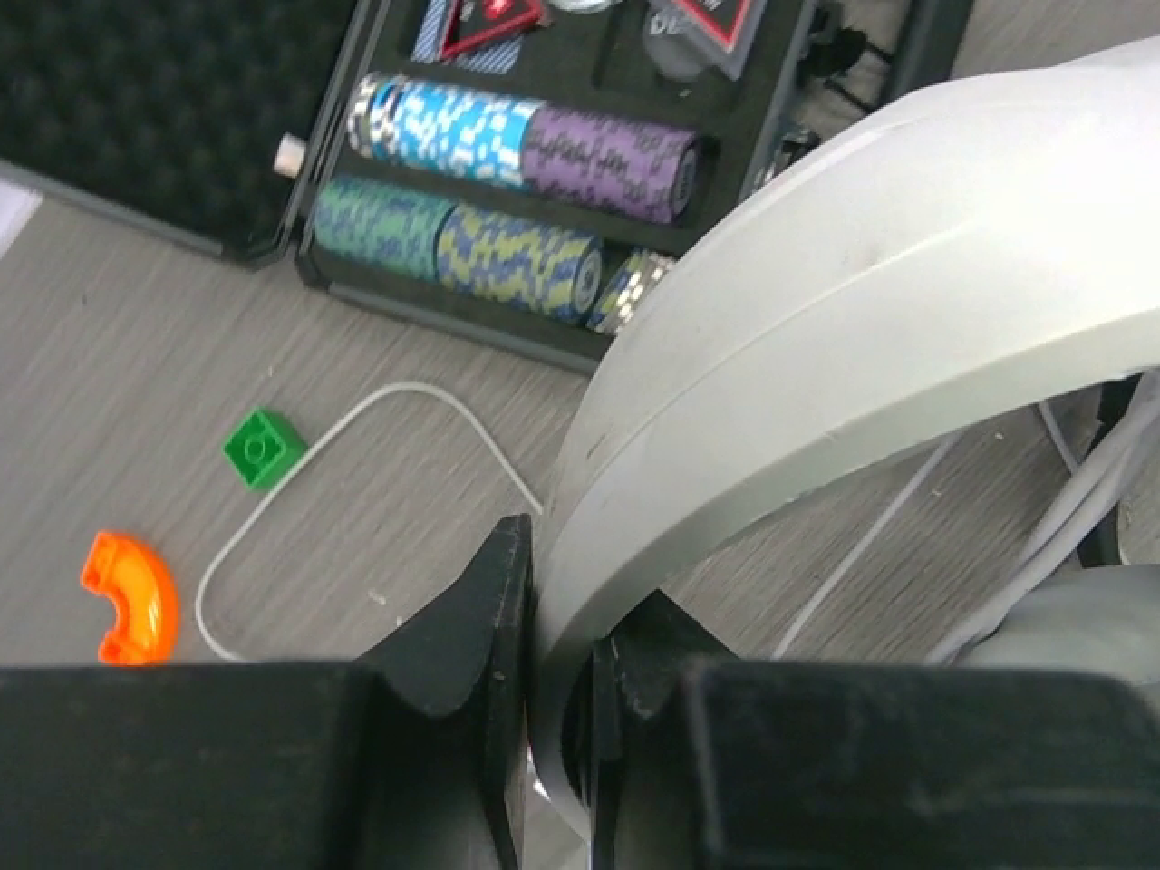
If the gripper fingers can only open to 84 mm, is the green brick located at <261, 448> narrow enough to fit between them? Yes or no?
Yes.
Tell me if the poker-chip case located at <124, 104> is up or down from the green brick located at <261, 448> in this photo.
up
